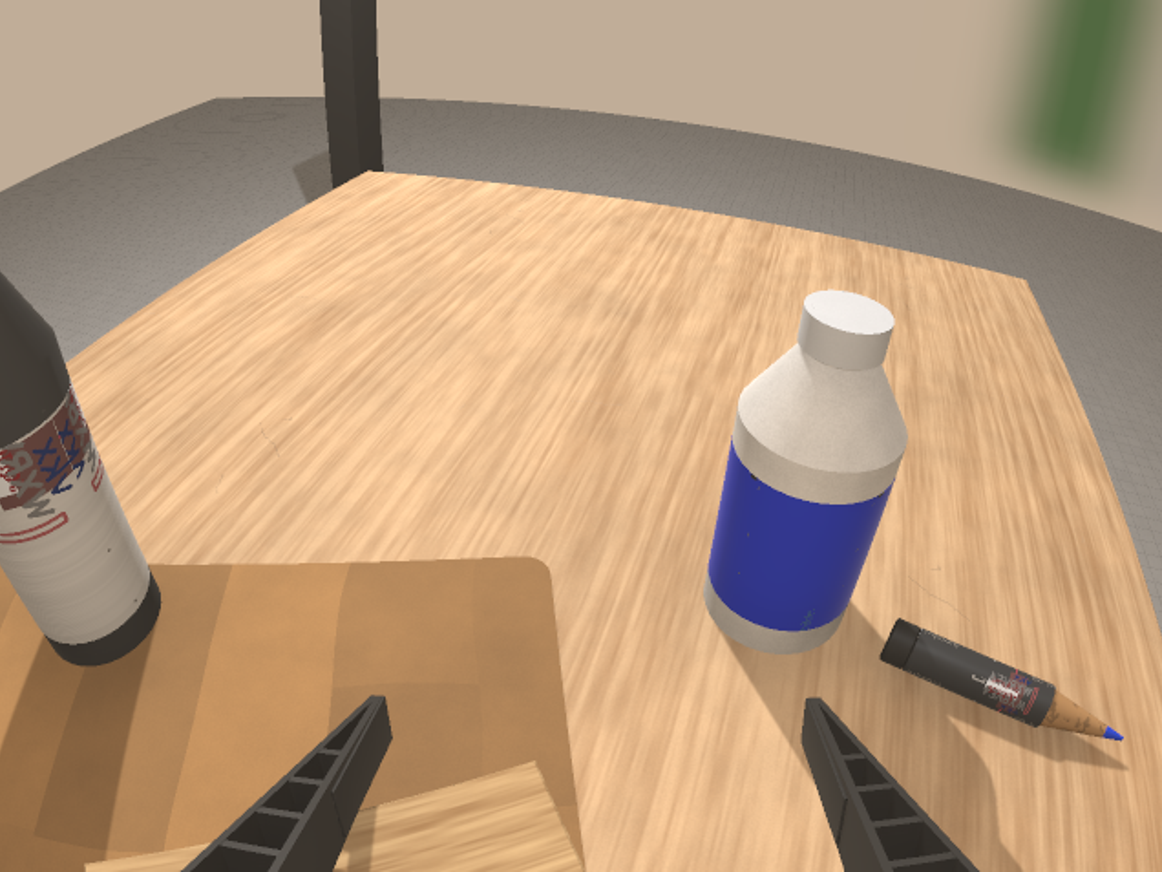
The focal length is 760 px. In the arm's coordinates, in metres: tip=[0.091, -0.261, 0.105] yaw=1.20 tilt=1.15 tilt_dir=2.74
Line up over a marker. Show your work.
Marker: pixel (987, 680)
Spot straight below the gripper: (587, 834)
Error right in the image ≈ 0.151 m
Error up in the image ≈ 0.050 m
Image right, in the arm's axes = (cos(yaw), sin(yaw)) = (cos(1.20), sin(1.20)) = (0.362, 0.932)
Image up, in the arm's axes = (-sin(yaw), cos(yaw)) = (-0.932, 0.362)
Move = error right × image right + error up × image up = 0.151 × (0.362, 0.932) + 0.050 × (-0.932, 0.362) = (0.008, 0.159) m
Target = tip + move = (0.091, -0.261) + (0.008, 0.159) = (0.099, -0.102) m
Length of the move = √(0.008² + 0.159²) = 0.159 m
Lined up before the move (within 0.02 m)? 0.159 ≥ 0.02, so no
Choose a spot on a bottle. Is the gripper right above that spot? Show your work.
Bottle: pixel (806, 479)
Spot straight below the gripper: (587, 834)
Error right in the image ≈ 0.064 m
Error up in the image ≈ 0.081 m
Image right, in the arm's axes = (cos(yaw), sin(yaw)) = (cos(1.20), sin(1.20)) = (0.362, 0.932)
Image up, in the arm's axes = (-sin(yaw), cos(yaw)) = (-0.932, 0.362)
Move = error right × image right + error up × image up = 0.064 × (0.362, 0.932) + 0.081 × (-0.932, 0.362) = (-0.052, 0.089) m
Target = tip + move = (0.091, -0.261) + (-0.052, 0.089) = (0.039, -0.172) m
Length of the move = √((-0.052)² + 0.089²) = 0.103 m
Lined up (within 0.02 m)? 0.103 ≥ 0.02, so no
